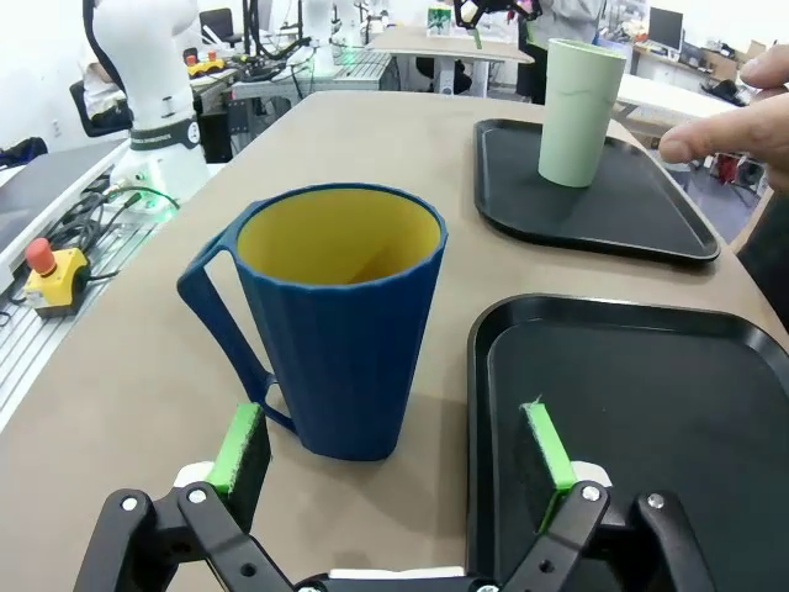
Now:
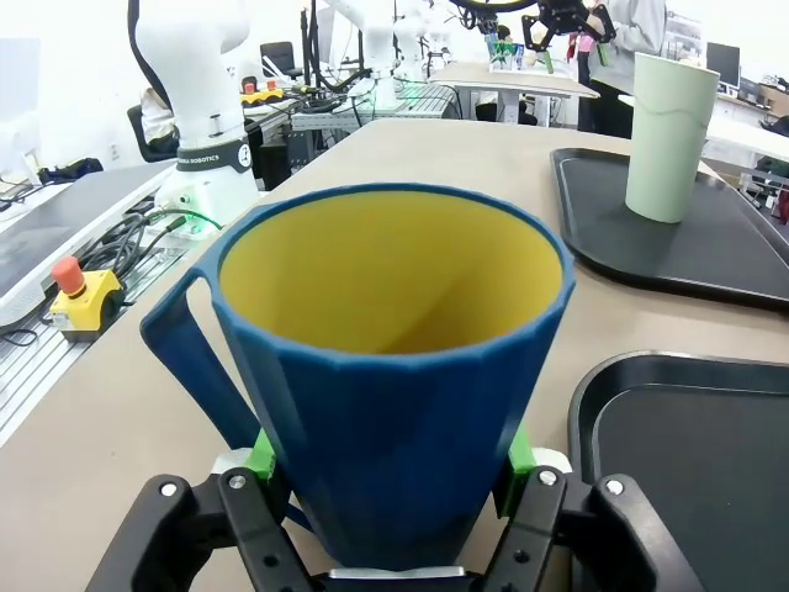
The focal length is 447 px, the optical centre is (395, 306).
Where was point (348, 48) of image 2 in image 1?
[287, 15]
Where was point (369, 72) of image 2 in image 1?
[308, 40]
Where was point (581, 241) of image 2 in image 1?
[491, 207]
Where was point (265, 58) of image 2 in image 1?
[205, 28]
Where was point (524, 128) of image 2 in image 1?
[453, 99]
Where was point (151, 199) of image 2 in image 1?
[105, 177]
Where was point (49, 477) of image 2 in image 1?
[67, 424]
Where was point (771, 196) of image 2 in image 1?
[710, 156]
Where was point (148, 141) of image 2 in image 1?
[91, 116]
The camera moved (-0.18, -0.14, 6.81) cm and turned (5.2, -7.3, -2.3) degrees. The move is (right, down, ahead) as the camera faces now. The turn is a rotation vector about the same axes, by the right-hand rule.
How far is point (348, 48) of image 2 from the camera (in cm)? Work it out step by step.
Same point in image 1: (287, 15)
Lens distortion: too large to triangulate
Depth by eye ≈ 327.7 cm
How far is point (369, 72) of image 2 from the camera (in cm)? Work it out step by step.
Same point in image 1: (308, 40)
Lens distortion: too large to triangulate
Depth by eye ≈ 157.2 cm
